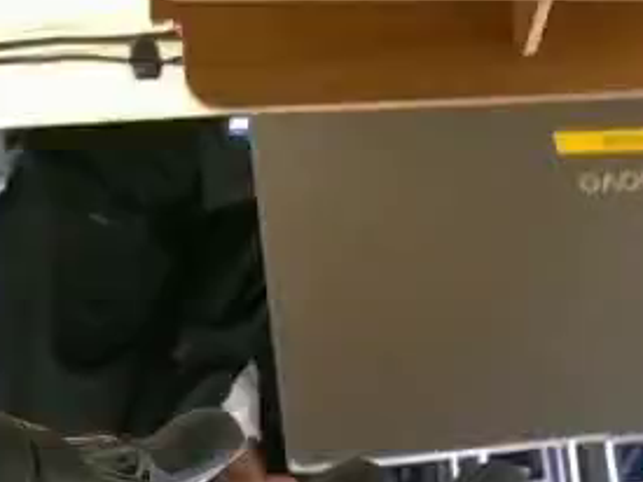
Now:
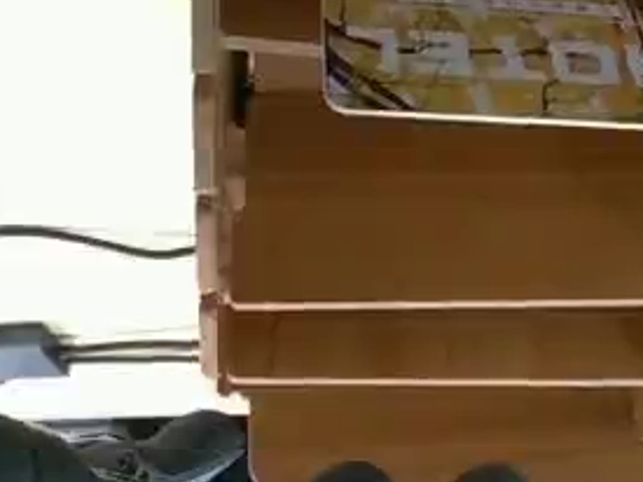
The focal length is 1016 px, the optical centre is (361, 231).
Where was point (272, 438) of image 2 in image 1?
[203, 60]
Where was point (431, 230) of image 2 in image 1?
out of view
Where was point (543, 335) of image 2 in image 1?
out of view
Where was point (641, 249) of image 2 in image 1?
out of view
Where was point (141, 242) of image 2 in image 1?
out of view
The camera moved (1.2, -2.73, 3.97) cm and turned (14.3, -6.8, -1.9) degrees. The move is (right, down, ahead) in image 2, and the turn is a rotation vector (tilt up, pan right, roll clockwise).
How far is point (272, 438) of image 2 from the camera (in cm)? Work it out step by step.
Same point in image 1: (203, 60)
Lens distortion: small
Without the rotation = (203, 60) rotated by (-14.3, 6.8, 1.9) degrees = (328, 313)
Disparity in y = 313 - 438 = -125 px
Pixels from centre = 313 - 231 = 82 px
Depth = (focal length * move down - pixels from centre * move ahead) / disparity = (1016 * (-2.73) - 82 * 3.97) / (-125) = (-2773.68 - 325.54) / (-125) = -3099.22 / (-125) = 24.8 cm
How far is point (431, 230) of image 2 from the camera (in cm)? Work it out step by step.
Same point in image 1: out of view, so can't triangulate
Depth ~ 21.1 cm
